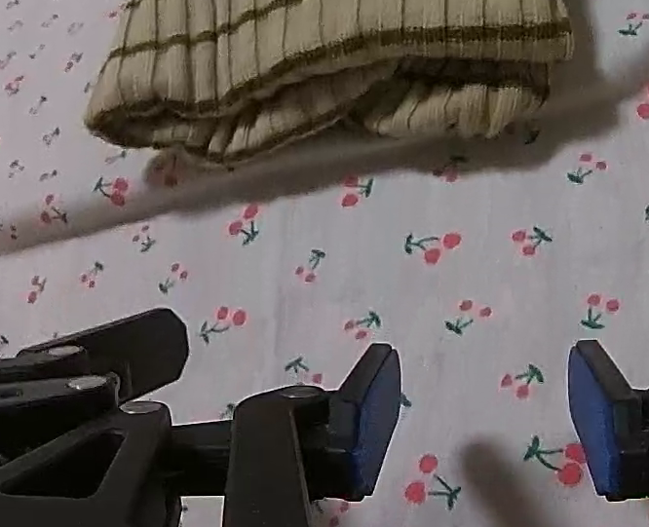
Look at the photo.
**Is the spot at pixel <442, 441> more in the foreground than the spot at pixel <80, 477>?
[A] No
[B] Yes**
A

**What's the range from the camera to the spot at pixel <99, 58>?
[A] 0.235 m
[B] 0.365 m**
B

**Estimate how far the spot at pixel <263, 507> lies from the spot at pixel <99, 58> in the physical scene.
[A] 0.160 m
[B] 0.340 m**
B

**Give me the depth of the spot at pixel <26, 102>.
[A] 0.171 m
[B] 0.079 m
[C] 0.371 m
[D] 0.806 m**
C

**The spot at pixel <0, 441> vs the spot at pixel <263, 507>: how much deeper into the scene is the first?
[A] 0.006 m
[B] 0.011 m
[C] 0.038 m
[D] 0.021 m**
C

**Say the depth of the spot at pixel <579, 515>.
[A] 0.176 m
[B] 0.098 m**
A

